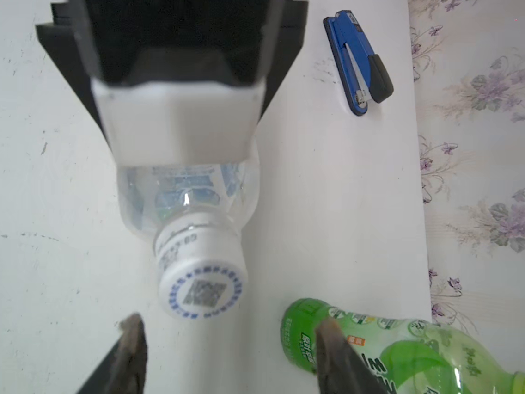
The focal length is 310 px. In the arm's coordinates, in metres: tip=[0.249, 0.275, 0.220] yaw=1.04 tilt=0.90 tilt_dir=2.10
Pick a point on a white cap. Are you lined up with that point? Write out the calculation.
White cap: pixel (203, 290)
Spot straight below the gripper: (100, 285)
Offset right in the image ~ -0.007 m (measured parallel to the ground, though from here the point appears right of the landing spot)
Offset up in the image ~ 0.012 m
Image right, in the arm's axes = (cos(yaw), sin(yaw)) = (cos(1.04), sin(1.04)) = (0.506, 0.862)
Image up, in the arm's axes = (-sin(yaw), cos(yaw)) = (-0.862, 0.506)
Move = offset right * image right + offset up * image up = -0.007 * (0.506, 0.862) + 0.012 * (-0.862, 0.506) = (-0.014, 0.000) m
Goal = tip + move = (0.249, 0.275) + (-0.014, 0.000) = (0.235, 0.275) m
Length of the move = sqrt((-0.014)**2 + 0.000**2) = 0.014 m
Lined up (within 0.02 m)? 0.014 < 0.02, so yes
